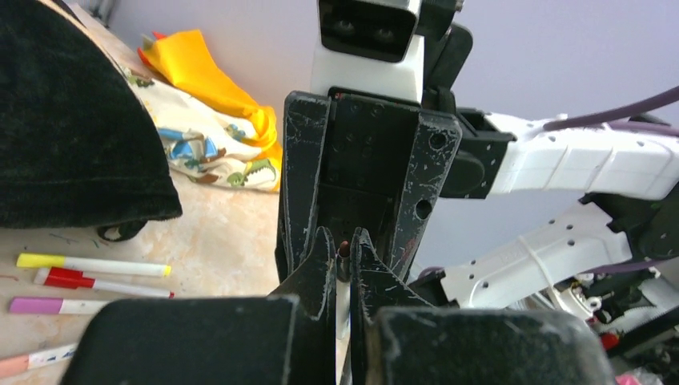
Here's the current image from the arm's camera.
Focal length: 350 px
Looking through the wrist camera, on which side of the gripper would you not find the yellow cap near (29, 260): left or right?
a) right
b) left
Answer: a)
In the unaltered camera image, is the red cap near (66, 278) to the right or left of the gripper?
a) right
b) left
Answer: b)
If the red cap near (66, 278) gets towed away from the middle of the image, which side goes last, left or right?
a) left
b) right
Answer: b)
